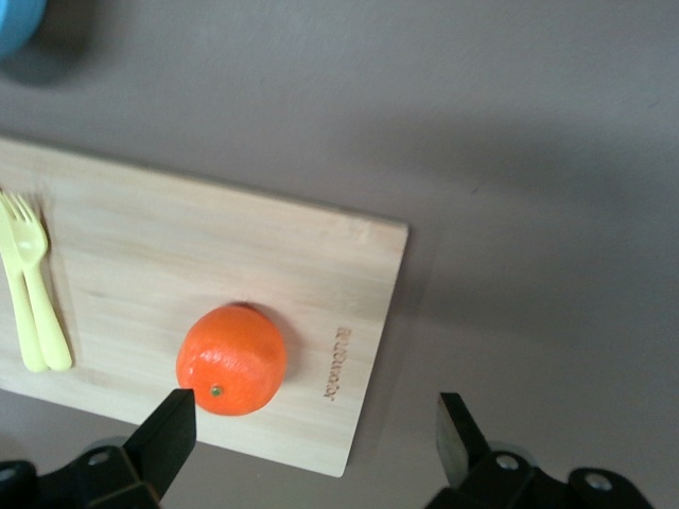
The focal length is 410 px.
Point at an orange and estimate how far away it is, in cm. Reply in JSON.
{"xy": [231, 360], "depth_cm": 26.5}
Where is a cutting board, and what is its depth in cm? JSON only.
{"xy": [156, 248], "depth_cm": 29.7}
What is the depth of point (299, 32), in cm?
24.2
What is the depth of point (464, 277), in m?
0.29
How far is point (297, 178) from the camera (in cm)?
27.6
